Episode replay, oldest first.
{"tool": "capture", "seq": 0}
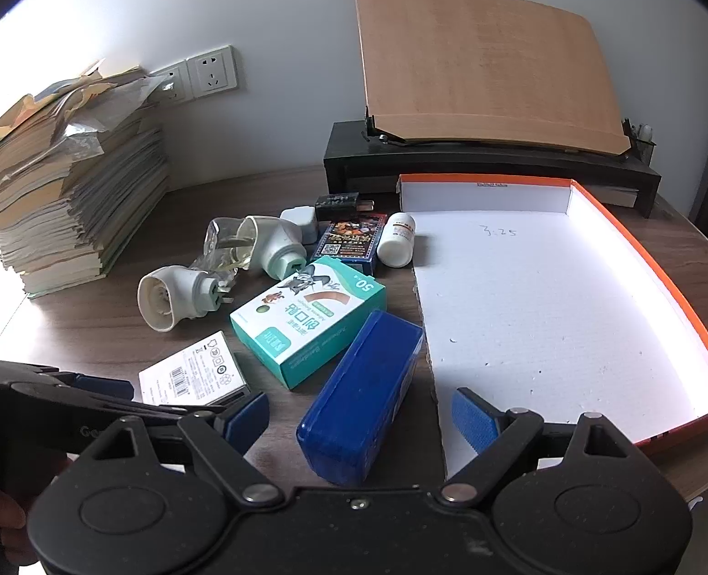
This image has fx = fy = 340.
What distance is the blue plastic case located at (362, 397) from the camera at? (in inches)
6.1 inches.
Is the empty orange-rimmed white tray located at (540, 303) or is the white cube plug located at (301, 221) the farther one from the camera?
The white cube plug.
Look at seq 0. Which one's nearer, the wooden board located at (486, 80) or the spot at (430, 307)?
The spot at (430, 307).
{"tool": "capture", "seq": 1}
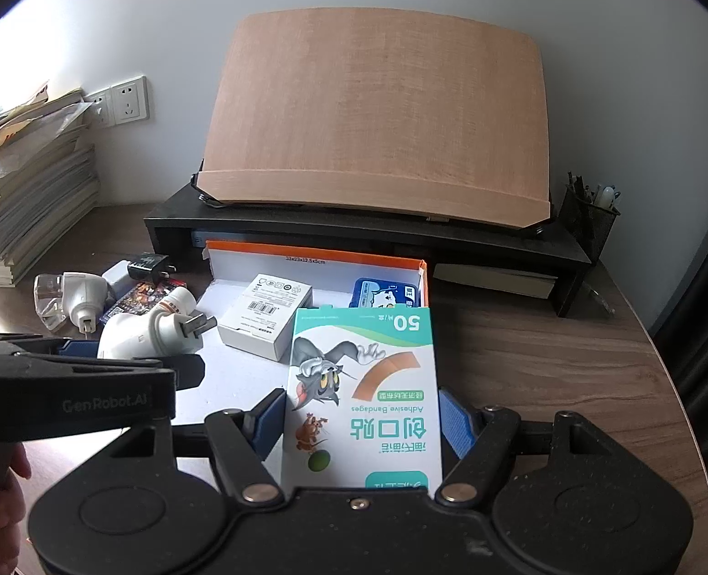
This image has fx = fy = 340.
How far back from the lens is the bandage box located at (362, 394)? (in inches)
5.3 inches.
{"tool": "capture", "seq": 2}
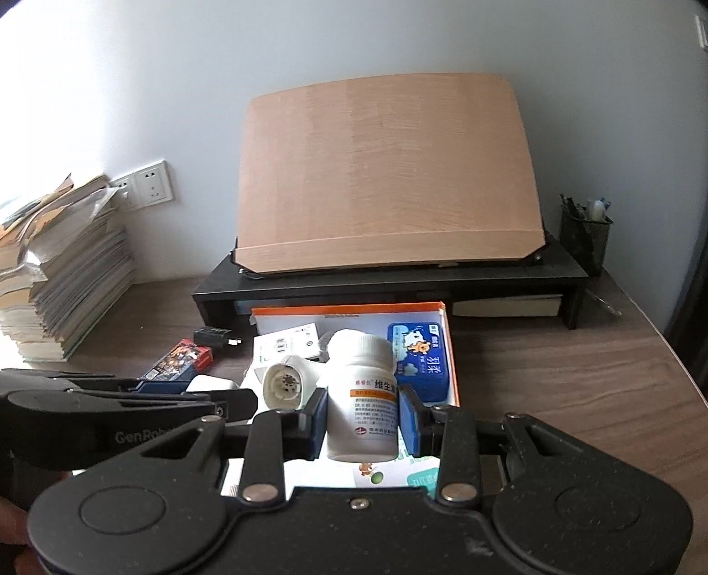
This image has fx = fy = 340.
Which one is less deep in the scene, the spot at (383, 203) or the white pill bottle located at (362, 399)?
The white pill bottle located at (362, 399).
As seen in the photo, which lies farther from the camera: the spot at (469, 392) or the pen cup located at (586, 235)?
The pen cup located at (586, 235).
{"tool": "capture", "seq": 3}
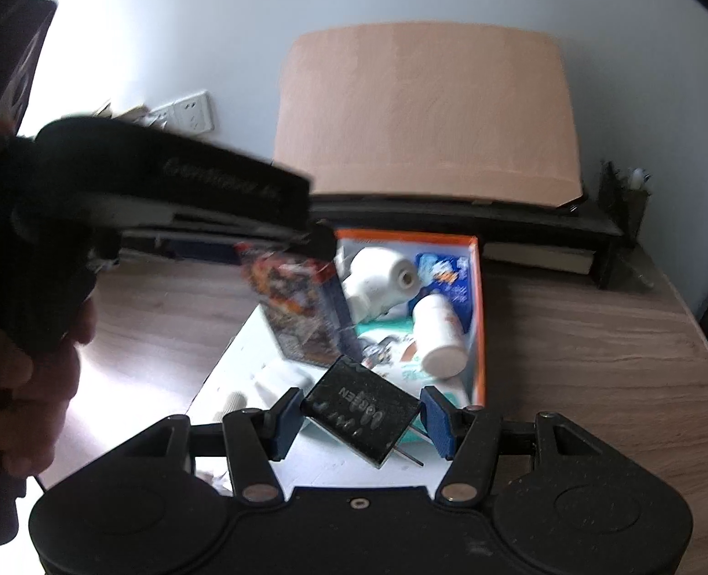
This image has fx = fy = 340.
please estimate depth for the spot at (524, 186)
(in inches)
13.3 inches.
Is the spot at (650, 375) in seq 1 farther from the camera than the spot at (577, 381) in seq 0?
Yes.
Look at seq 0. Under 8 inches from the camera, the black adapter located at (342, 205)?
No.
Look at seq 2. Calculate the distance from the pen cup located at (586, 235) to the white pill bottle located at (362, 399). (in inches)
19.6 inches.
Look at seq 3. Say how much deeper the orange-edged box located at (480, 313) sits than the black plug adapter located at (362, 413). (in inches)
5.1 inches.
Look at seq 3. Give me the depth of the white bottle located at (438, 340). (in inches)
8.4 inches.
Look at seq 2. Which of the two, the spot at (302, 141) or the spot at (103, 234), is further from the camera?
The spot at (103, 234).
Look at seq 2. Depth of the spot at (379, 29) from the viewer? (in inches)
16.2 inches.
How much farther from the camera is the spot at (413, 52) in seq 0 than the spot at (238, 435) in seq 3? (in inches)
11.5 inches.
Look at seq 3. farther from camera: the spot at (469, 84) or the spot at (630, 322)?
The spot at (469, 84).
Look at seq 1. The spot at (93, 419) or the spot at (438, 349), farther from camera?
The spot at (438, 349).
